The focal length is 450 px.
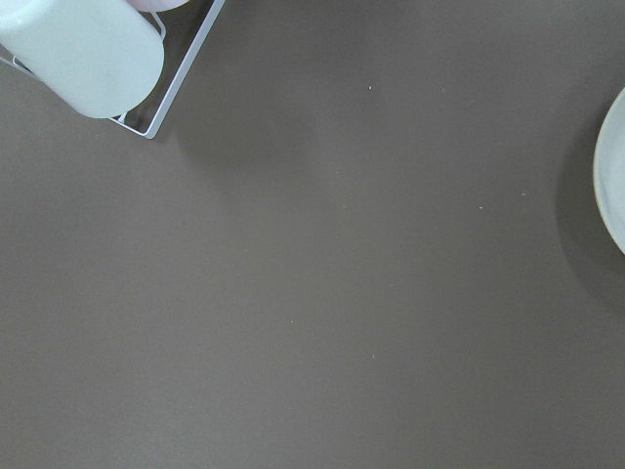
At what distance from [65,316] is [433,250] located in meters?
0.315

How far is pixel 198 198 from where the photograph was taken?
1.250ft

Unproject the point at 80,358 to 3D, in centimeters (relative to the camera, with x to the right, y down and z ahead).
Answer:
(-19.8, 10.3, 38.7)

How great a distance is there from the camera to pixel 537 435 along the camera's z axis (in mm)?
370

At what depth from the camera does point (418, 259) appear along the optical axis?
1.224 ft

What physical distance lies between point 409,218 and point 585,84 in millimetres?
178

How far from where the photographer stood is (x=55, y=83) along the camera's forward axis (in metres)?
0.261

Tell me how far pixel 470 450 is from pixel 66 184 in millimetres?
405

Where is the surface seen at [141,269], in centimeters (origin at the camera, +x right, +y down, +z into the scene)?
(-14.5, 2.7, 38.4)

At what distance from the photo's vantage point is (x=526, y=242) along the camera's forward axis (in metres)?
0.369

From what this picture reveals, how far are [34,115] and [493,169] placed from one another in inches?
15.29

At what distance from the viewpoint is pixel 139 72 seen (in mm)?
278

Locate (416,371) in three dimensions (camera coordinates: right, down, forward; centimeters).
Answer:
(8.5, 11.1, 37.4)

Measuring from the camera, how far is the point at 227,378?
15.03 inches

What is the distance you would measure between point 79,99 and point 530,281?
1.158 feet

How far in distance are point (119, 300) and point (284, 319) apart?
0.464ft

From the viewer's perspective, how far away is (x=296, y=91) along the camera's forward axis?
1.235ft

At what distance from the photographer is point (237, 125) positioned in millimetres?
379
